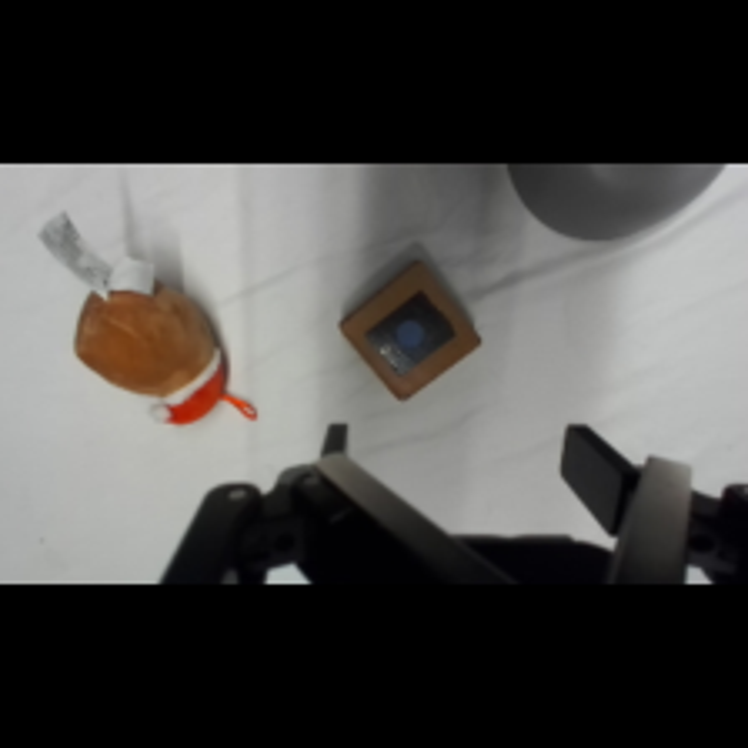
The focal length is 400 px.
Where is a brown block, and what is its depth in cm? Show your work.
Pixel: (412, 332)
Edge pixels: (380, 294), (442, 373)
Span in the image = √((442 − 380)² + (373 − 294)²) = 100 px
Physical span ≈ 8.5 cm
Depth = focal length × physical span / span in the image = 400 × 8.5 / 100 = 34.0 cm
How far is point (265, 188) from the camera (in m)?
0.343
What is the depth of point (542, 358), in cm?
37.9
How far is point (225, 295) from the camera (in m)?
0.367
